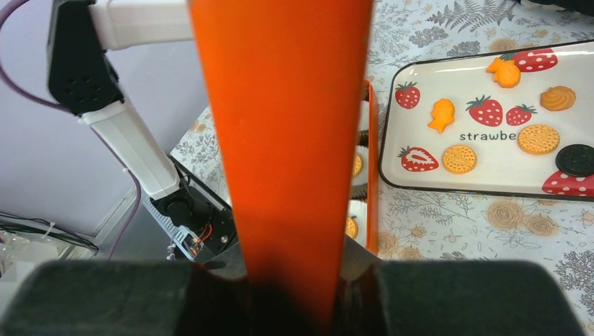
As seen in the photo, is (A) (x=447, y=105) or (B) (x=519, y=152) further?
(A) (x=447, y=105)

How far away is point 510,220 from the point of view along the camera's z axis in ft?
1.360

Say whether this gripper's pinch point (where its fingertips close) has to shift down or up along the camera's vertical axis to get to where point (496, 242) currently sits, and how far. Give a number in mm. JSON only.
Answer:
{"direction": "down", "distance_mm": 79}

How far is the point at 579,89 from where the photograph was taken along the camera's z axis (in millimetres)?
448

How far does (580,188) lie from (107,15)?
1.988 feet

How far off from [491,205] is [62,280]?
502mm

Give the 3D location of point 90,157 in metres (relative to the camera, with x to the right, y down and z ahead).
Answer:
(-0.507, -0.033, 0.727)

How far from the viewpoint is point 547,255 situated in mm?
381

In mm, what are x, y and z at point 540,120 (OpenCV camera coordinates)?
(364, -77, 453)

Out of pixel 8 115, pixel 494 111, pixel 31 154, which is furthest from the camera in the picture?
pixel 31 154

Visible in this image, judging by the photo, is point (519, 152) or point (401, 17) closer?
point (519, 152)

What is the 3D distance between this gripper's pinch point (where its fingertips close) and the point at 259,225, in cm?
7.6

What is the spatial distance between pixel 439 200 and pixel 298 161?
1.506 ft

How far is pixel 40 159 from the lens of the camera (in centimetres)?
65.5

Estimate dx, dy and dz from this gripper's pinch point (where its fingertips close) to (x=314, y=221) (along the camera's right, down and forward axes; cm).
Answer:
(0.4, -0.6, -7.7)

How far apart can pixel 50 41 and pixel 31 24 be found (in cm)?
38.2

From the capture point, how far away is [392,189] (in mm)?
507

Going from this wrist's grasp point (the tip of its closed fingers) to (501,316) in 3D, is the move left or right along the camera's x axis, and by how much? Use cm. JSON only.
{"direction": "right", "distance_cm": 2.4}

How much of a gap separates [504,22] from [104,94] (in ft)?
2.195

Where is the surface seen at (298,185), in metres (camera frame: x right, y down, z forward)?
(0.000, 0.003, 0.068)

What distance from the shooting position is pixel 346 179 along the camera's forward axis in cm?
6.7

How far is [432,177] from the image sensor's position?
48.4 centimetres

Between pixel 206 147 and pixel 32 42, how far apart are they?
0.382 meters

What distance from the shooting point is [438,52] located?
0.586 m

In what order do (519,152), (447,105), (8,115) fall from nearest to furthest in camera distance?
(519,152) < (447,105) < (8,115)

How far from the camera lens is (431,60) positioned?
57.8cm

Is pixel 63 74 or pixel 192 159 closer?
pixel 63 74
